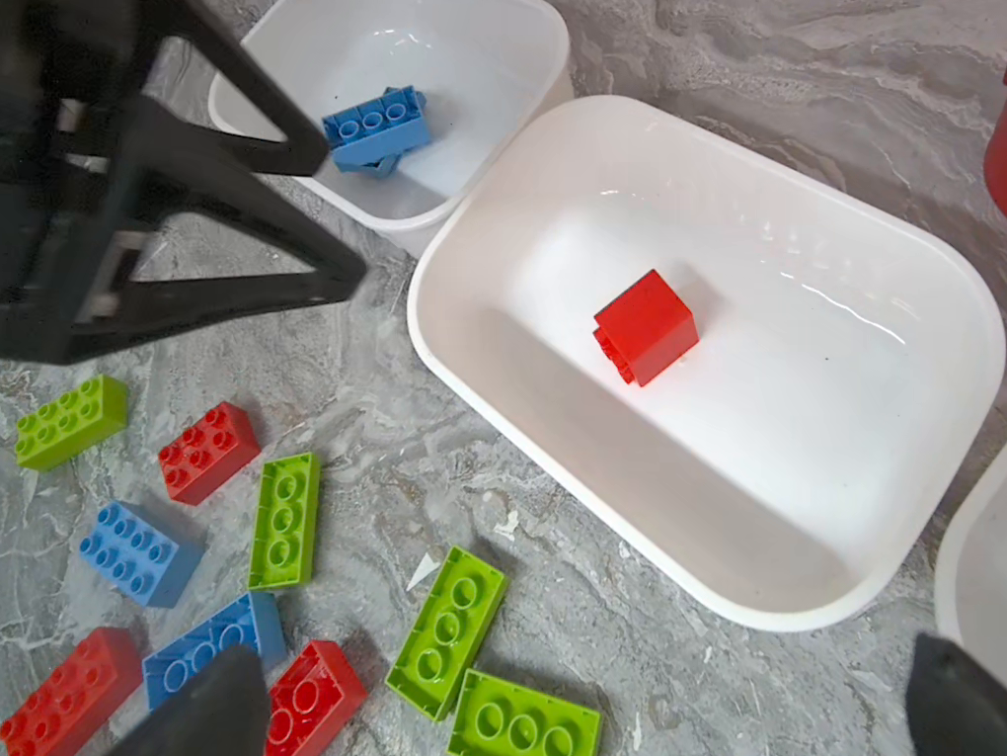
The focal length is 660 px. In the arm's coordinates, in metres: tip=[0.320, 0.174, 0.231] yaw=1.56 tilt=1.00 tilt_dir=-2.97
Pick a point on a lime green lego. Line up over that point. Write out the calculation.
Lime green lego: pixel (288, 478)
Spot straight below the gripper: (732, 696)
Offset right in the image ≈ -0.236 m
Offset up in the image ≈ 0.097 m
Image right, in the arm's axes = (cos(yaw), sin(yaw)) = (cos(1.56), sin(1.56)) = (0.011, 1.000)
Image up, in the arm's axes = (-sin(yaw), cos(yaw)) = (-1.000, 0.011)
Move = offset right · image right + offset up · image up = -0.236 · (0.011, 1.000) + 0.097 · (-1.000, 0.011) = (-0.100, -0.235) m
Goal = tip + move = (0.320, 0.174) + (-0.100, -0.235) = (0.220, -0.061) m
Length of the move = √((-0.100)² + (-0.235)²) = 0.255 m
Already lined up (within 0.02 m)? 0.255 ≥ 0.02, so no
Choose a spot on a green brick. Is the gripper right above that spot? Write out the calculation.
Green brick: pixel (466, 594)
Spot straight below the gripper: (732, 696)
Offset right in the image ≈ -0.122 m
Offset up in the image ≈ 0.039 m
Image right, in the arm's axes = (cos(yaw), sin(yaw)) = (cos(1.56), sin(1.56)) = (0.011, 1.000)
Image up, in the arm's axes = (-sin(yaw), cos(yaw)) = (-1.000, 0.011)
Move = offset right · image right + offset up · image up = -0.122 · (0.011, 1.000) + 0.039 · (-1.000, 0.011) = (-0.040, -0.122) m
Goal = tip + move = (0.320, 0.174) + (-0.040, -0.122) = (0.280, 0.052) m
Length of the move = √((-0.040)² + (-0.122)²) = 0.128 m
Lined up (within 0.02 m)? 0.128 ≥ 0.02, so no
